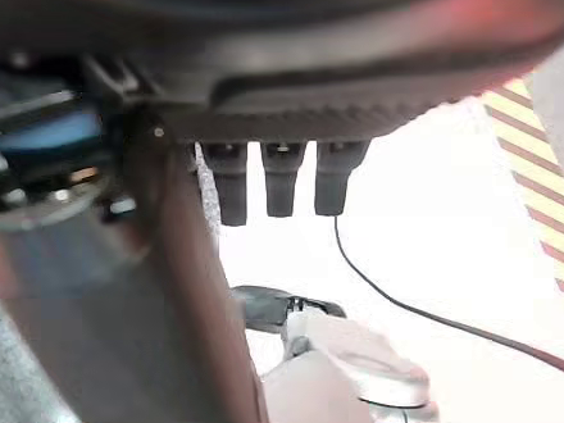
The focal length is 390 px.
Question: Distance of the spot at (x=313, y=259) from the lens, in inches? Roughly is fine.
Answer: about 24 in

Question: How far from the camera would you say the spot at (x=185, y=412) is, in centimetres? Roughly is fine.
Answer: about 8 cm

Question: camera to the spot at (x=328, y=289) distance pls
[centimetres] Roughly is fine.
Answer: about 59 cm

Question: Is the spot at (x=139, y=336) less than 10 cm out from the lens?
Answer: yep

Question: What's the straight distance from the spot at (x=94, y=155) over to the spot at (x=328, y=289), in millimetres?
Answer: about 558 mm

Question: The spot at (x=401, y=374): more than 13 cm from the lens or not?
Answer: yep

